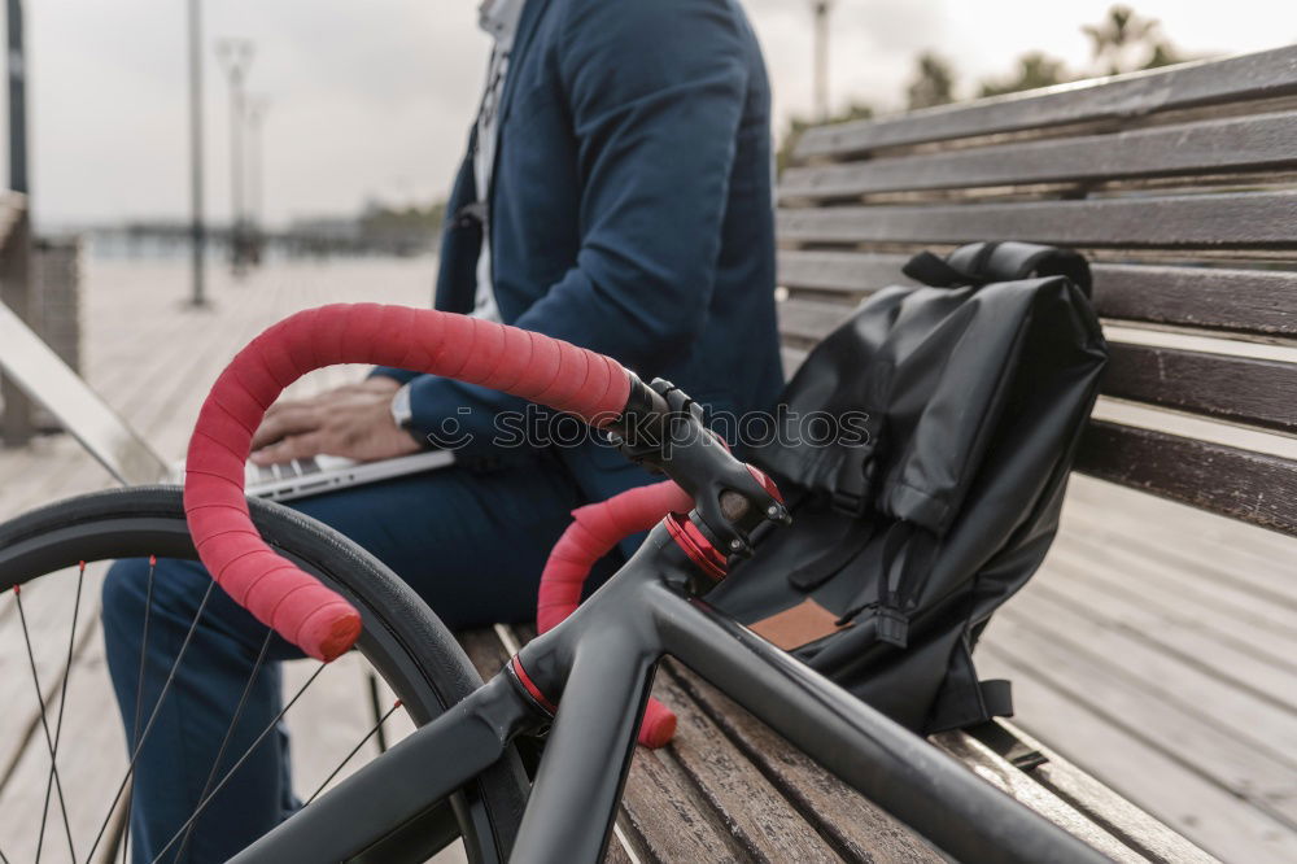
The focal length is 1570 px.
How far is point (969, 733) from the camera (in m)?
1.259
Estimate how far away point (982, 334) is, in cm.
124.9
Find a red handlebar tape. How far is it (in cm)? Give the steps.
Pixel: (375, 347)
Edges: (196, 537), (527, 331)
Span in the image = √((527 − 196)² + (537 − 331)²) = 390 px
True span ≈ 21.2 cm
Depth = focal length × true span / span in the image = 1570 × 21.2 / 390 = 85.3 cm
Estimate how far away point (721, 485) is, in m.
0.897
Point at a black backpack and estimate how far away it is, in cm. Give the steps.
Pixel: (926, 476)
Edges: (841, 683), (1020, 243)
Span in the image = √((1020 − 841)² + (683 − 243)²) = 475 px
True span ≈ 38.7 cm
Depth = focal length × true span / span in the image = 1570 × 38.7 / 475 = 127.9 cm
